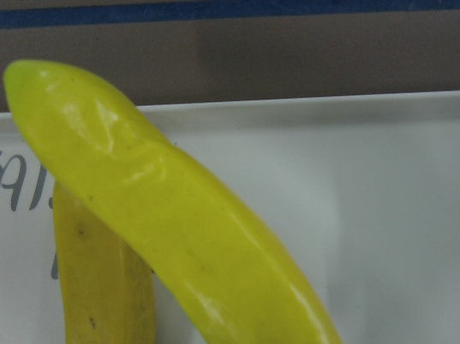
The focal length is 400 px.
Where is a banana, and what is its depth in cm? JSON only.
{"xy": [231, 274], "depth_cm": 12.9}
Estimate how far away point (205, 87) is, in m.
0.21
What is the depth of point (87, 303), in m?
0.17
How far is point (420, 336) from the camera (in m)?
0.21
